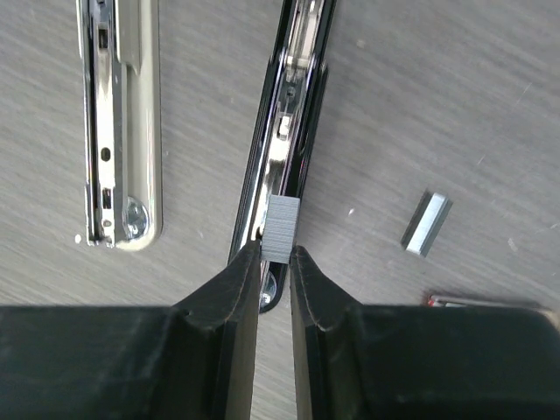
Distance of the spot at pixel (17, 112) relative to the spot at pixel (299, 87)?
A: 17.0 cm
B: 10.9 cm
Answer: A
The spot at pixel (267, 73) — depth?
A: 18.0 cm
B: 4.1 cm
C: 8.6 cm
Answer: A
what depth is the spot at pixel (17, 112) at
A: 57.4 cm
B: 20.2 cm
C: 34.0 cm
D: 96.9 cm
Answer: B
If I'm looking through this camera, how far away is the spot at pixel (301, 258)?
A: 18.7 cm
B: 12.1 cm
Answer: B
